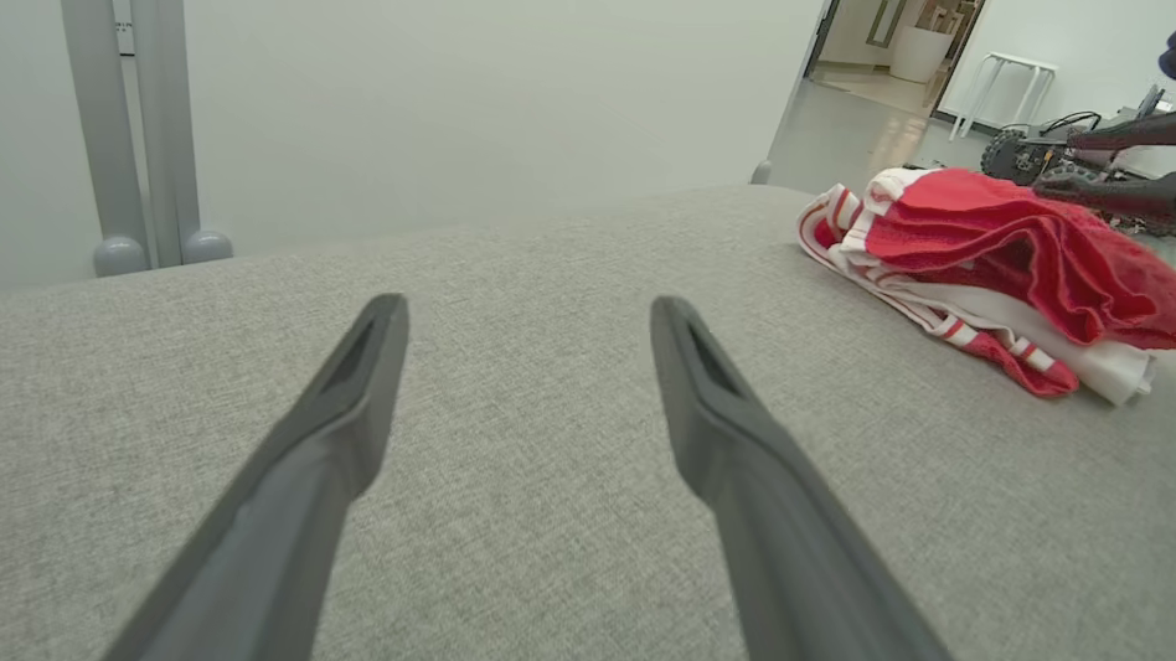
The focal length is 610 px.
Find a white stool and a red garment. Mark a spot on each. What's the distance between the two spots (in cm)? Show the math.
White stool: pixel (1004, 58), depth ≈ 291.6 cm
Red garment: pixel (965, 230), depth ≈ 30.9 cm
Difference across the image ≈ 246.8 cm
Depth difference = 291.6 − 30.9 = 260.7 cm
Distance = √(difference across the image² + depth difference²) = √(246.8² + 260.7²) = 359.0 cm
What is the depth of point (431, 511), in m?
0.168
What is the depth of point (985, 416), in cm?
25.9
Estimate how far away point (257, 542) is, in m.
0.062
